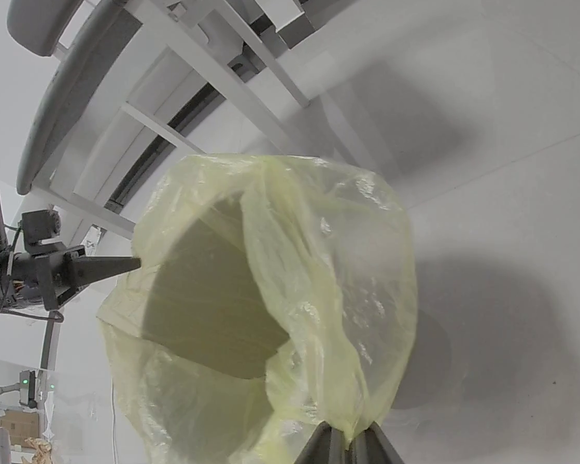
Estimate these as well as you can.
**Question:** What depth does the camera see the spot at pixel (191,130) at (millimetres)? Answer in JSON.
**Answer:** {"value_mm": 1374}

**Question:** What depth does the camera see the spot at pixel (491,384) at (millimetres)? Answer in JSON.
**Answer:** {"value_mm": 210}

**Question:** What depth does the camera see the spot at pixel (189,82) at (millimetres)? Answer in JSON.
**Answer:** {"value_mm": 1130}

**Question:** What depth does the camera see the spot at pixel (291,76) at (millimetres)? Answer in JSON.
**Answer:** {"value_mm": 912}

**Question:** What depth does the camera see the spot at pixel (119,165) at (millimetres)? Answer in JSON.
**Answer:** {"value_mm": 1413}

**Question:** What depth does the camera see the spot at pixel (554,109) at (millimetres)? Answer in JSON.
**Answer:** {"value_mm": 288}

